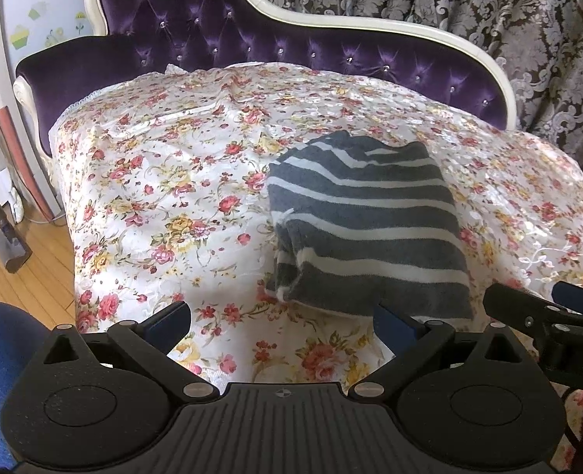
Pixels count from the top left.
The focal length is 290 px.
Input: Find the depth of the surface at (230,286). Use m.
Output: 0.234
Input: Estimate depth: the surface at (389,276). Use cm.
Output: 19.1
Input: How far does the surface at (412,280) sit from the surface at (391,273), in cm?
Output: 1.8
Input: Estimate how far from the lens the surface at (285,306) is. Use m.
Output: 0.217
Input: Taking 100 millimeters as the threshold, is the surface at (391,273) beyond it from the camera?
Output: Yes.
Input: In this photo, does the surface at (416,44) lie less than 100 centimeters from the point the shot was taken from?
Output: Yes.
